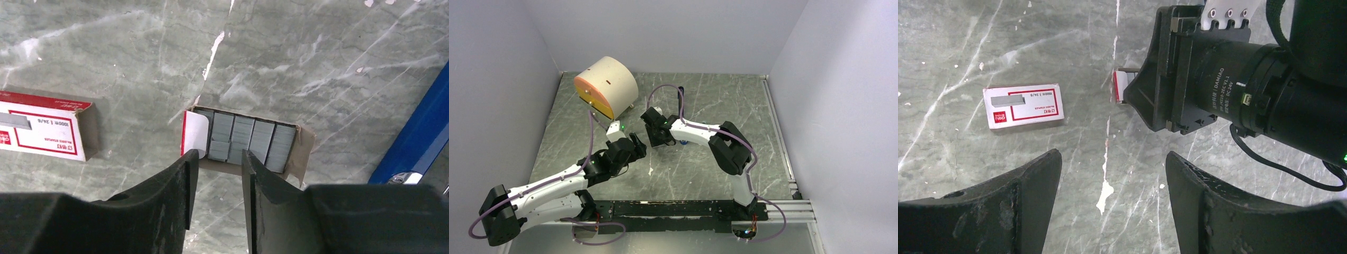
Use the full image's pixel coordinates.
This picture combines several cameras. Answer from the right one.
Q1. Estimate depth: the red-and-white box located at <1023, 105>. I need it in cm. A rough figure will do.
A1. Approximately 22 cm.

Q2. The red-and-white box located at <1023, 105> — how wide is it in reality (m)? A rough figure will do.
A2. 0.04 m

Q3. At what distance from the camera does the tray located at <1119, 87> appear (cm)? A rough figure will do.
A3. The tray located at <1119, 87> sits about 26 cm away.

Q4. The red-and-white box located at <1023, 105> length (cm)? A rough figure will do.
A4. About 7 cm.

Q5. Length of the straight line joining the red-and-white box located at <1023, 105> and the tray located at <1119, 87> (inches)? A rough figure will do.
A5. I'd say 4 in.

